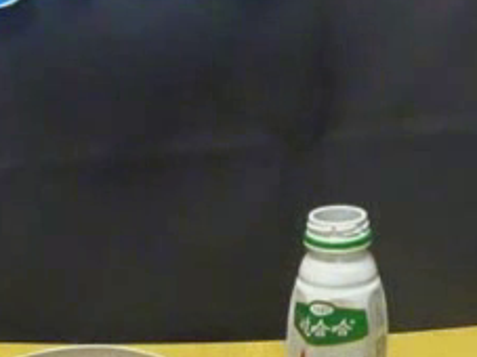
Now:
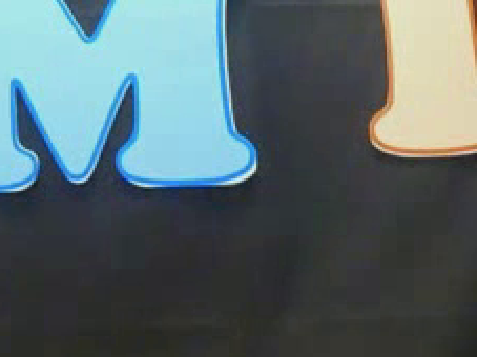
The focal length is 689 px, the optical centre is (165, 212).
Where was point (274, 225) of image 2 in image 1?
[309, 22]
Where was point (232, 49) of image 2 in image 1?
out of view
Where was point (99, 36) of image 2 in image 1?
out of view
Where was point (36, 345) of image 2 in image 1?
[39, 190]
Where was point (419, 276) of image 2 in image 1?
out of view
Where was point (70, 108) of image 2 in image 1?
out of view
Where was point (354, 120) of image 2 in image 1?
out of view
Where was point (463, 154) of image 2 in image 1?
out of view
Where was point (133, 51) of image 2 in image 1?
out of view
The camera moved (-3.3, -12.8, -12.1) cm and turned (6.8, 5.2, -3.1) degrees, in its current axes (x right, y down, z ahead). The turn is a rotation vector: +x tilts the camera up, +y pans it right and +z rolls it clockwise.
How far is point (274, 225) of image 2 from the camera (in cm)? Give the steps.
In image 1: (309, 22)
Lens distortion: too large to triangulate
Depth ≈ 72.3 cm
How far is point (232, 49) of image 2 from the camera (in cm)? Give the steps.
In image 1: out of view, so can't triangulate
Depth ≈ 70.6 cm
